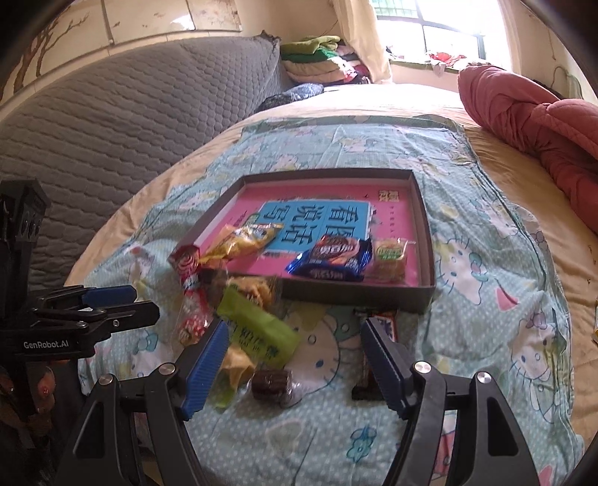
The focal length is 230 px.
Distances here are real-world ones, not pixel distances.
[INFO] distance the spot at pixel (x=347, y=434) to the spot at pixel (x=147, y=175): 82.1 centimeters.
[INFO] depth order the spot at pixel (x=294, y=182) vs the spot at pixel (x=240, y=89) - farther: The spot at pixel (x=240, y=89).
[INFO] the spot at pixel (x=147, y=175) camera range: 60.5 centimeters.
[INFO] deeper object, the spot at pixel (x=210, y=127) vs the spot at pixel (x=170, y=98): The spot at pixel (x=210, y=127).
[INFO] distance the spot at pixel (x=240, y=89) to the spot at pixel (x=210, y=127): 36.5 centimeters.
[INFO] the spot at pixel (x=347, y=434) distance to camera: 12.3 centimeters.
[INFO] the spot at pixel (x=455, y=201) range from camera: 27.5 centimeters.
